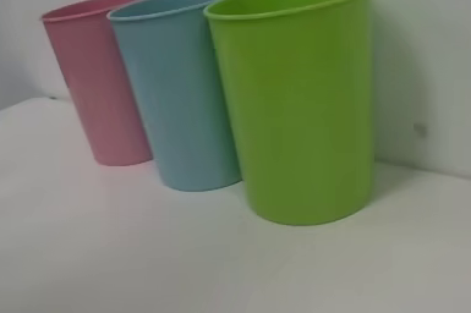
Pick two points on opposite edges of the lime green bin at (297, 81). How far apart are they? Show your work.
Physical size ≈ 14.4 cm
Opposite edges: (229, 113), (371, 94)
Apparent size = √((371 - 229)² + (113 - 94)²) = 143 px
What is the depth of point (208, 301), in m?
0.445
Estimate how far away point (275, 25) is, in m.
0.405
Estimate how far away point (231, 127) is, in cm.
53.3
